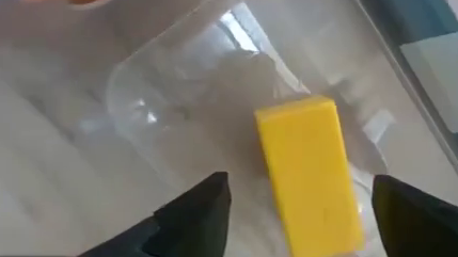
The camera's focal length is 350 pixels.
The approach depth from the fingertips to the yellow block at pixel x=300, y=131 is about 2 cm.
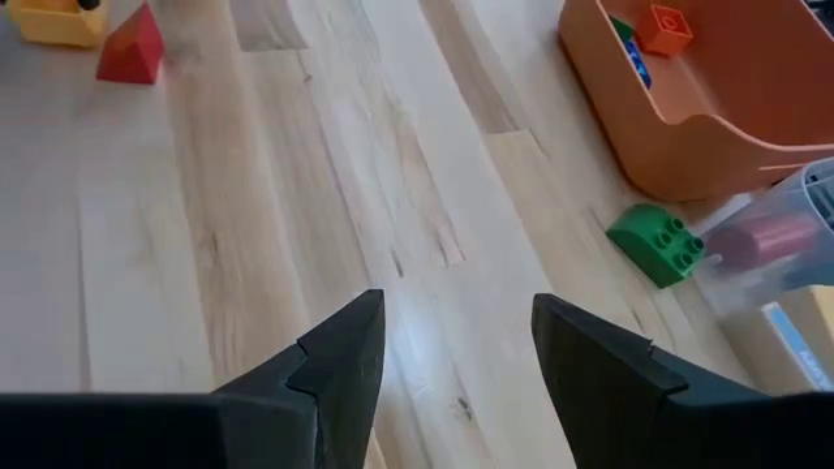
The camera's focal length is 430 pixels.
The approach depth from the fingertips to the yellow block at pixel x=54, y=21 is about 14 cm.
